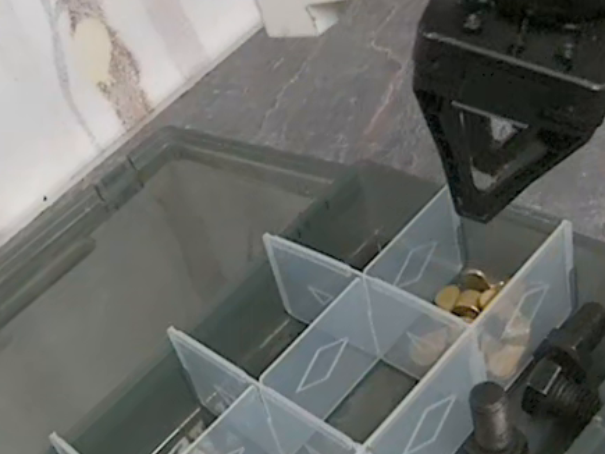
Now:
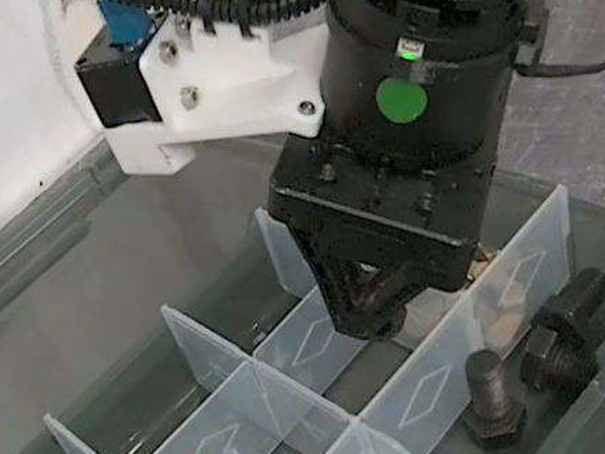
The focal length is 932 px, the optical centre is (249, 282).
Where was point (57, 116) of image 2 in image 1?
[63, 132]
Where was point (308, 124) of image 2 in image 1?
moved
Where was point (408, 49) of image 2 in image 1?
moved
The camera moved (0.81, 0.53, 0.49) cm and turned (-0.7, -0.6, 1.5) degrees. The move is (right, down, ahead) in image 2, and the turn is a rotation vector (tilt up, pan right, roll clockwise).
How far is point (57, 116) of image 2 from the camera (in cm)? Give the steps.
In image 1: (63, 132)
Lens distortion: small, but non-square pixels can throw off triangulation
Depth ~ 71.9 cm
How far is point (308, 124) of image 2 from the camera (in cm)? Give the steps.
In image 1: it moved, so can't triangulate
Depth ~ 29.9 cm
